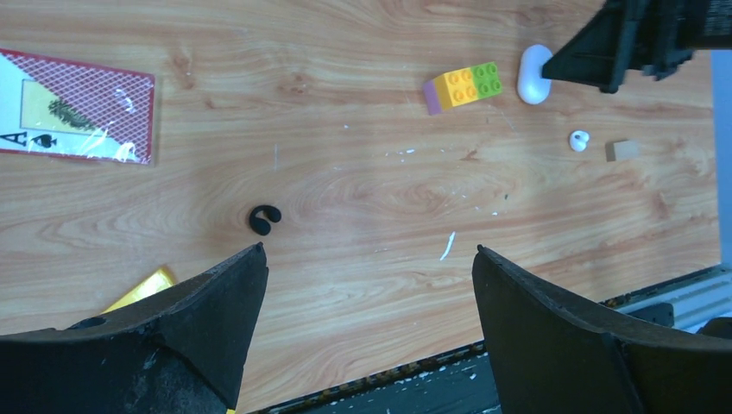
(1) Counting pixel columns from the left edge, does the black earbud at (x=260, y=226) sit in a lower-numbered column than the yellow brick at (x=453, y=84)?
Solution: yes
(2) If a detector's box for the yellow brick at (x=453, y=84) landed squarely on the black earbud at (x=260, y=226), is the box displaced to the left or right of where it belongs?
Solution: left
